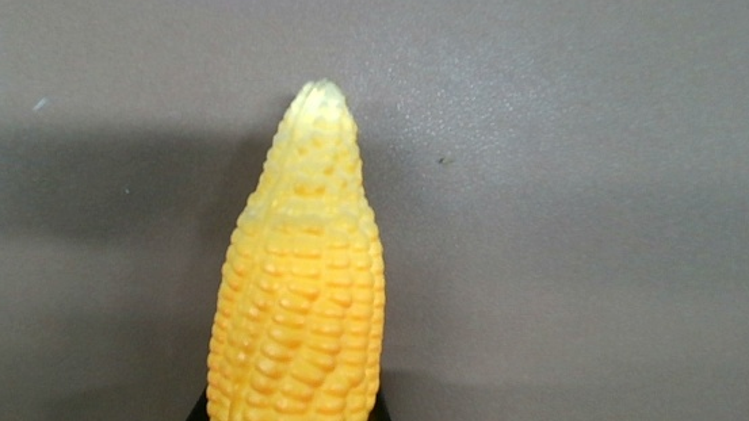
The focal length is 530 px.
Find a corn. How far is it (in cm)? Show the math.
Location: (295, 336)
Edge pixels: (216, 306), (383, 319)
Apparent size = sqrt((383 - 216)**2 + (319 - 306)**2) = 168 px
Real size ~ 4.0 cm
Distance = focal length * real size / apparent size = 530 * 4.0 / 168 = 12.6 cm
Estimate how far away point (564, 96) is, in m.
0.147
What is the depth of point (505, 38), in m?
0.144
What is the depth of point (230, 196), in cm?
14.8
